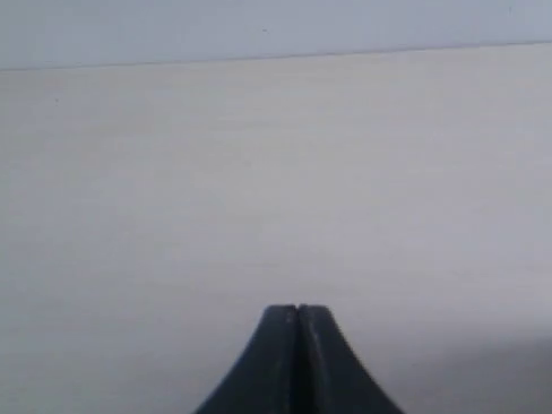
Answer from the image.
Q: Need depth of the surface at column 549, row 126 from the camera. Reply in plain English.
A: By my estimate, the surface at column 549, row 126 is 53.4 cm from the camera.
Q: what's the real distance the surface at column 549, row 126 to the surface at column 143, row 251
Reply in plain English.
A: Taking depth into account, the surface at column 549, row 126 and the surface at column 143, row 251 are 39.9 cm apart.
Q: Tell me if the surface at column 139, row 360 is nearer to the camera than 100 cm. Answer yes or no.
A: Yes.
